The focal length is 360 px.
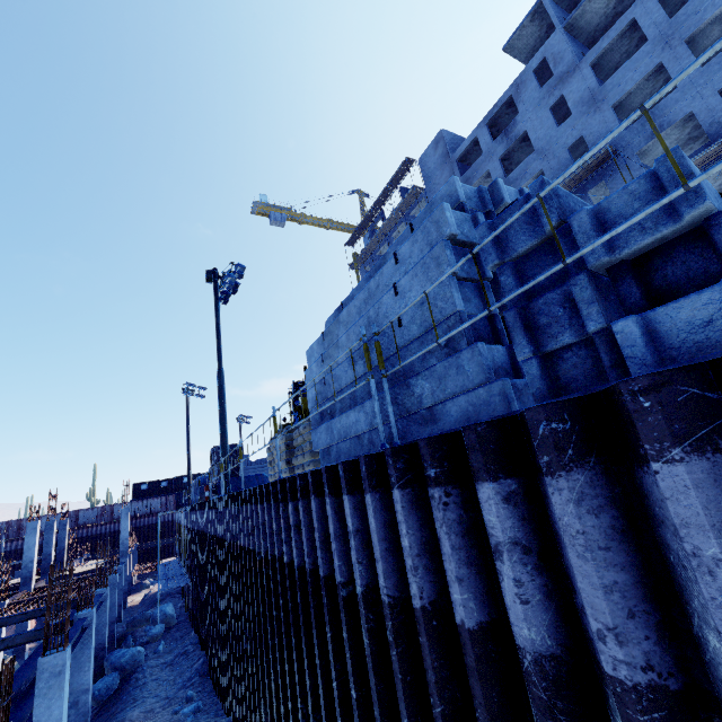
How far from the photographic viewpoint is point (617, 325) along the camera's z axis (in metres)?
1.99

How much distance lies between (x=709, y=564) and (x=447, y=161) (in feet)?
137

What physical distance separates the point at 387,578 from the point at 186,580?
2495 centimetres

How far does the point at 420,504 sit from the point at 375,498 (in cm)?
60

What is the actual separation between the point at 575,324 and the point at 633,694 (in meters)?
1.81

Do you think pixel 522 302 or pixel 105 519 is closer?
pixel 522 302

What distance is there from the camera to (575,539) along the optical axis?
5.71 feet

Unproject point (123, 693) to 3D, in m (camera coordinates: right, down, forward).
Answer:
(-9.77, 13.67, 14.85)

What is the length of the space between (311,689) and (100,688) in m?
17.2

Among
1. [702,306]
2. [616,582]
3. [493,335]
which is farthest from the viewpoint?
[493,335]

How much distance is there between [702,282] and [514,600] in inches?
78.8

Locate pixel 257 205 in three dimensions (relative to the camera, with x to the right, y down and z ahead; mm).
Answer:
(-18005, -27057, 62969)

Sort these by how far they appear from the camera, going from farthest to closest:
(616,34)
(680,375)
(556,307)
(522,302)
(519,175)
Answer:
(519,175) → (616,34) → (522,302) → (556,307) → (680,375)

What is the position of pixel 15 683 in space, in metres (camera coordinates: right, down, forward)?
(-13.47, 12.55, 14.06)

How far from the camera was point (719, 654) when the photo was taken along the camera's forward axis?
1.33 m

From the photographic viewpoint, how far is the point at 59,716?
9.20 meters

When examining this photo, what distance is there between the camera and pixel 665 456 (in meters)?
1.44

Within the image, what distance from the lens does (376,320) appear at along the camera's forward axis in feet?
15.3

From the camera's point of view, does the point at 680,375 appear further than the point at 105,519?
No

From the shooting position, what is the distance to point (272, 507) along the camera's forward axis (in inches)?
249

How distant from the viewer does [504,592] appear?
210 cm

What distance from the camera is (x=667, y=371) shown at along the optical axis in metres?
1.48

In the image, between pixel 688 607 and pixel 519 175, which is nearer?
pixel 688 607
